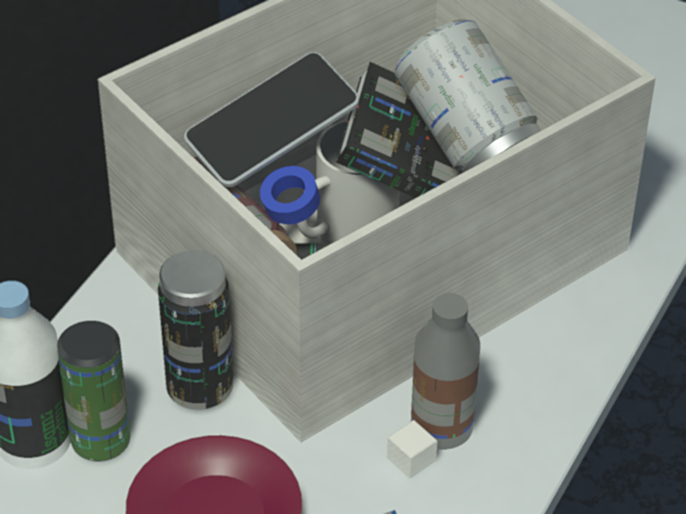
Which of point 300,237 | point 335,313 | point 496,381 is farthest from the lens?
point 300,237

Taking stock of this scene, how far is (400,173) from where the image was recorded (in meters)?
1.771

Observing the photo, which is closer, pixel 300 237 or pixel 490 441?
pixel 490 441

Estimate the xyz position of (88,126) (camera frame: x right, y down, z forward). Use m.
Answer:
(-0.308, -0.158, 2.328)

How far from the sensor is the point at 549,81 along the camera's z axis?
6.070 ft

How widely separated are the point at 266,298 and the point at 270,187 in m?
0.162

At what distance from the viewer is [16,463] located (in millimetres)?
1684

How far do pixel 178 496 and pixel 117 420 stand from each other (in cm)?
8.4

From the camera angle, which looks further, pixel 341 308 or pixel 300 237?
pixel 300 237

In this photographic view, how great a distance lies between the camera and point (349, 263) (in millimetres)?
1592

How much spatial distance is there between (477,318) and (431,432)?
138mm

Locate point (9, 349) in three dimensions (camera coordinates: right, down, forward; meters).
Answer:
(-0.275, 0.077, 1.588)

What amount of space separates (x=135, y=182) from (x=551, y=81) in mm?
413

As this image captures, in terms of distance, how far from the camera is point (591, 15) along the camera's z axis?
214.1 centimetres

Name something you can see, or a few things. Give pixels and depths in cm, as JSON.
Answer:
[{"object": "bottle", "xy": [446, 373], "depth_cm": 163.2}]

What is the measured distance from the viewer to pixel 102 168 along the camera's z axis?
2399 millimetres

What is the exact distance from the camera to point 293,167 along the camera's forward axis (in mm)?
1767

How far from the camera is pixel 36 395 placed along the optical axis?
1.621 m
